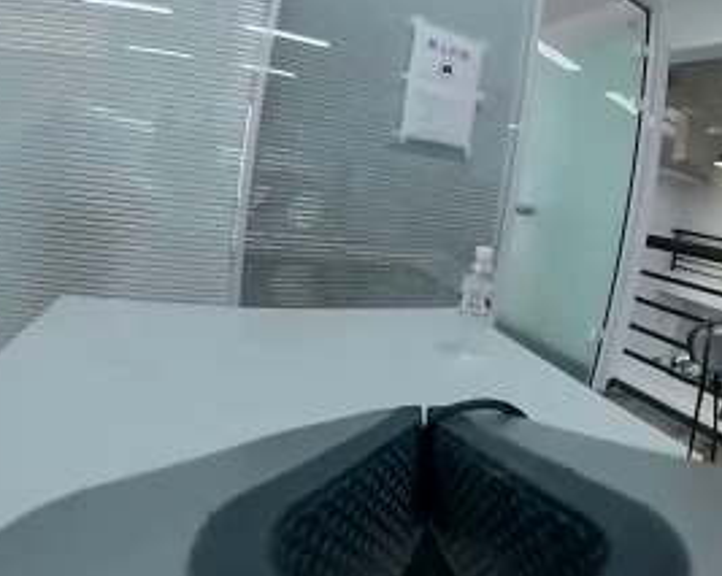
what's the gap in depth from the point at (220, 358) to the point at (382, 255)
Answer in m. Digits only. 0.84
how far is the point at (644, 212) from the point at (463, 355) in real life
Answer in m. Digits only. 1.80
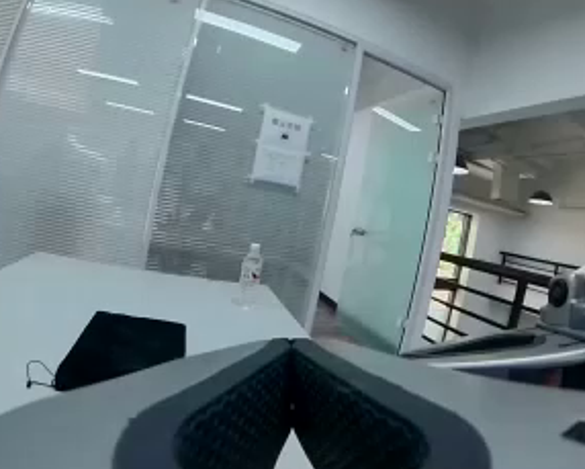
what's the gap in depth from the point at (264, 289) to the point at (234, 203)
Answer in m. Digits only. 0.43
how far is the point at (358, 168) from the point at (463, 191) in real life
Answer in m. Digits only. 2.16
